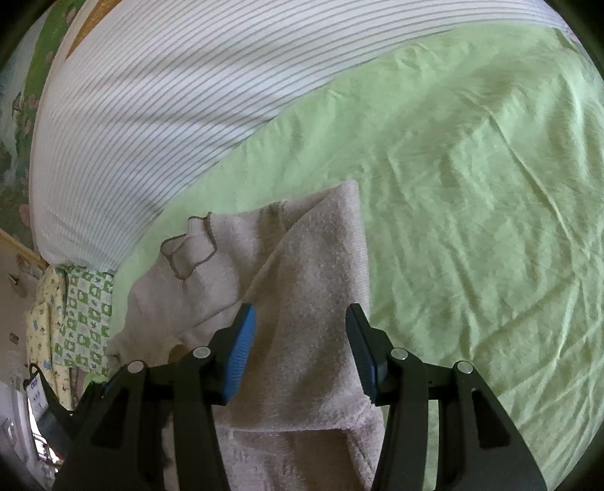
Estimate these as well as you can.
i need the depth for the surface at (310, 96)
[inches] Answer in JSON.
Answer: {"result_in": 9.0}
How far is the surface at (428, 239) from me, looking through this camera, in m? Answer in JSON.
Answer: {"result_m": 0.140}
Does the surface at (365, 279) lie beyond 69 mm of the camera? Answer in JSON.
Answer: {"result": true}
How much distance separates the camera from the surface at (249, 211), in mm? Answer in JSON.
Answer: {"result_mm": 263}
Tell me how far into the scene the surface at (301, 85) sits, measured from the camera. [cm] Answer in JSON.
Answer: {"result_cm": 22.1}
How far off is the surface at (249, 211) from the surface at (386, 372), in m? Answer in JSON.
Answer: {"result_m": 0.229}
